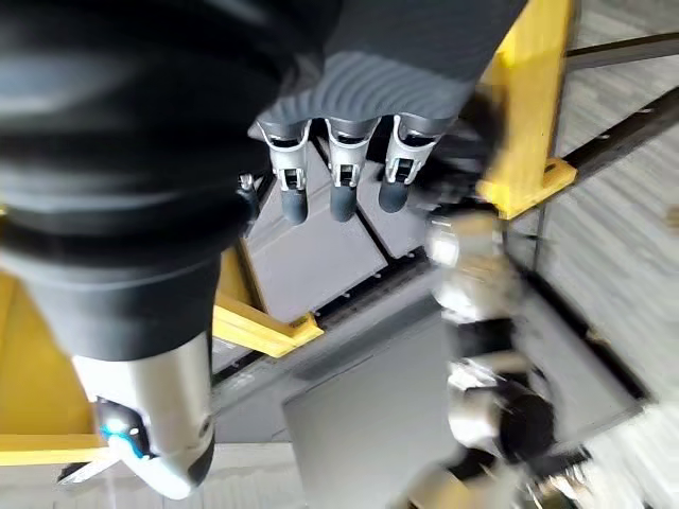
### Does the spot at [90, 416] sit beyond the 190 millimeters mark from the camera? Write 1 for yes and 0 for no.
1

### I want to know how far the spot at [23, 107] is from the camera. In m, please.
about 0.041 meters

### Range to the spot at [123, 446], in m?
about 0.084 meters

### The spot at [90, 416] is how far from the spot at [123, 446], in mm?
about 500 millimeters

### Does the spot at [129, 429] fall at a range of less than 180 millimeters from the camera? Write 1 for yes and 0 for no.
1

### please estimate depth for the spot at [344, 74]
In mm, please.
about 78 millimeters

